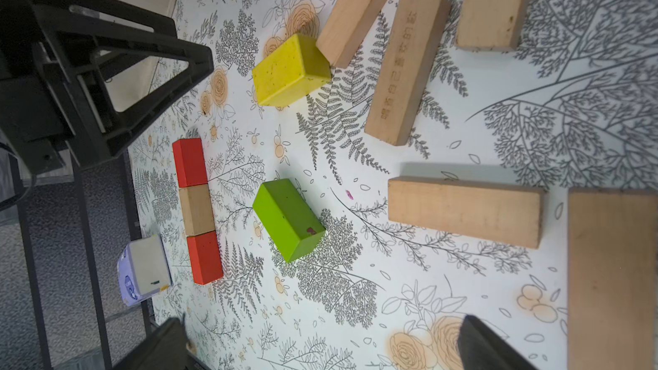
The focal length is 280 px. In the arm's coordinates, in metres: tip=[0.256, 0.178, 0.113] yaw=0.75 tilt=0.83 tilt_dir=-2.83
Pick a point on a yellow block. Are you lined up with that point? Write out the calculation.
Yellow block: at (293, 72)
Spot straight below the gripper: (443, 242)
Error right in the image ~ -0.101 m
Error up in the image ~ 0.100 m
Image right, in the arm's axes = (cos(yaw), sin(yaw)) = (cos(0.75), sin(0.75)) = (0.732, 0.682)
Image up, in the arm's axes = (-sin(yaw), cos(yaw)) = (-0.682, 0.732)
Move = error right * image right + error up * image up = -0.101 * (0.732, 0.682) + 0.100 * (-0.682, 0.732) = (-0.142, 0.004) m
Target = tip + move = (0.256, 0.178) + (-0.142, 0.004) = (0.114, 0.182) m
Distance to move = sqrt((-0.142)**2 + 0.004**2) = 0.142 m
Lined up (within 0.02 m)? 0.142 >= 0.02, so no
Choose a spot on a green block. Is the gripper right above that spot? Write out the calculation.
Green block: at (293, 226)
Spot straight below the gripper: (443, 242)
Error right in the image ~ -0.106 m
Error up in the image ~ -0.010 m (as if seen from straight overhead; perspective puts the point's pixel above the landing spot)
Image right, in the arm's axes = (cos(yaw), sin(yaw)) = (cos(0.75), sin(0.75)) = (0.732, 0.682)
Image up, in the arm's axes = (-sin(yaw), cos(yaw)) = (-0.682, 0.732)
Move = error right * image right + error up * image up = -0.106 * (0.732, 0.682) + (-0.010) * (-0.682, 0.732) = (-0.071, -0.080) m
Target = tip + move = (0.256, 0.178) + (-0.071, -0.080) = (0.185, 0.098) m
Distance to move = sqrt((-0.071)**2 + (-0.080)**2) = 0.107 m
Lined up (within 0.02 m)? 0.107 >= 0.02, so no
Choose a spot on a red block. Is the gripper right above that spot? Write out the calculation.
Red block: at (189, 159)
Spot straight below the gripper: (443, 242)
Error right in the image ~ -0.320 m
Error up in the image ~ 0.022 m
Image right, in the arm's axes = (cos(yaw), sin(yaw)) = (cos(0.75), sin(0.75)) = (0.732, 0.682)
Image up, in the arm's axes = (-sin(yaw), cos(yaw)) = (-0.682, 0.732)
Move = error right * image right + error up * image up = -0.320 * (0.732, 0.682) + 0.022 * (-0.682, 0.732) = (-0.249, -0.202) m
Target = tip + move = (0.256, 0.178) + (-0.249, -0.202) = (0.007, -0.024) m
Distance to move = sqrt((-0.249)**2 + (-0.202)**2) = 0.321 m
Lined up (within 0.02 m)? 0.321 >= 0.02, so no
